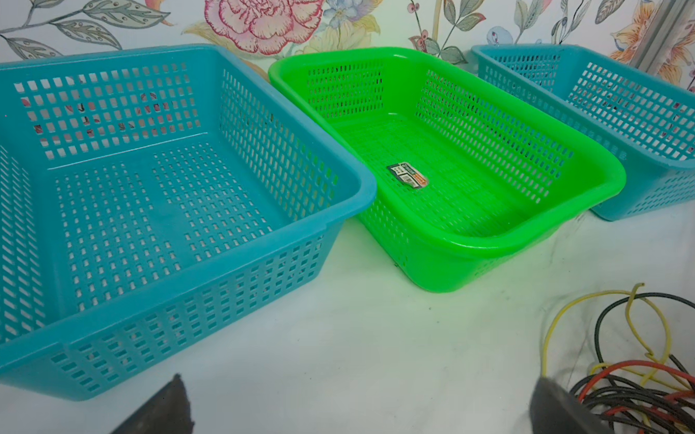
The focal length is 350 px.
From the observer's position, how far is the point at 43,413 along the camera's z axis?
23.7cm

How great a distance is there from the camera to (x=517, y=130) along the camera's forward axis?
0.415 m

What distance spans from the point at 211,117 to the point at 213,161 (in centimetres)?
7.4

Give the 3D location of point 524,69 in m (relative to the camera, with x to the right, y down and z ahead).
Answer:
(0.319, -0.250, 0.605)

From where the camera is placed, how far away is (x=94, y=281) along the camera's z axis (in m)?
0.304

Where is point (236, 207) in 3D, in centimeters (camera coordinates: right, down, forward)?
(-11.9, -1.1, 38.2)

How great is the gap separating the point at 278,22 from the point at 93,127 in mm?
260

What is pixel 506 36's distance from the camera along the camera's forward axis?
1.918ft

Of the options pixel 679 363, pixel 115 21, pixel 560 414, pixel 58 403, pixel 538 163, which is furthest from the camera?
pixel 115 21

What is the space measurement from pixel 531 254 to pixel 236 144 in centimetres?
36.1

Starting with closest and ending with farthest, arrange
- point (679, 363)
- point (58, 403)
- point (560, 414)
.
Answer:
point (560, 414), point (58, 403), point (679, 363)

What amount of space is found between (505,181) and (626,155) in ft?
0.413

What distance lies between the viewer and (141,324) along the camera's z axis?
0.682ft

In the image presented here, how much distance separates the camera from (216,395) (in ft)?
0.823

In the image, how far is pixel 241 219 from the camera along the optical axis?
371mm

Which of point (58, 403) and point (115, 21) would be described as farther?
point (115, 21)

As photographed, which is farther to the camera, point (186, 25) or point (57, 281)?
point (186, 25)

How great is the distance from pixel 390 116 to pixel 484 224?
24.6 centimetres

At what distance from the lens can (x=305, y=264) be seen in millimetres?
286

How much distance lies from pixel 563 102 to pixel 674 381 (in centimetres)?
28.9

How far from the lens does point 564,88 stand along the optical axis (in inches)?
25.27

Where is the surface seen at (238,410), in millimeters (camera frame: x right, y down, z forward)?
(-73, 122, 245)
